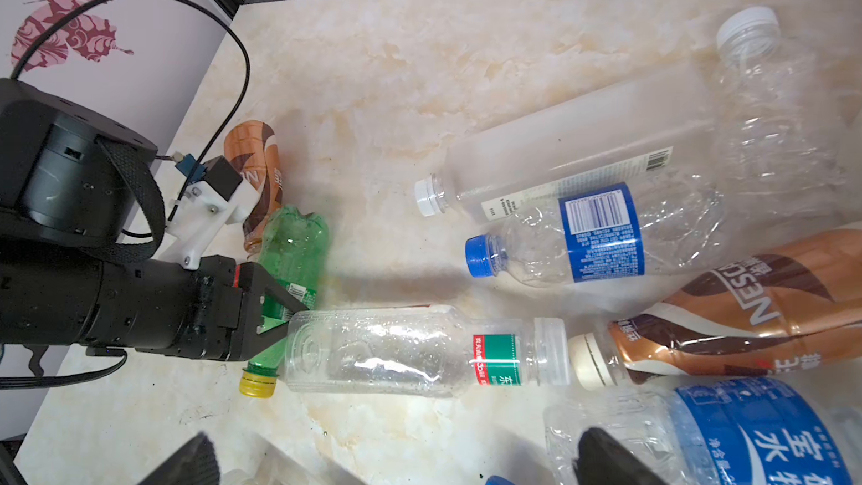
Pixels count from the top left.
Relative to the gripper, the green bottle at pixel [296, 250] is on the left.
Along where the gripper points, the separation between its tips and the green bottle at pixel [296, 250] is 25 cm.
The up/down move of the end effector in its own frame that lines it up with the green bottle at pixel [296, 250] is 8 cm down.
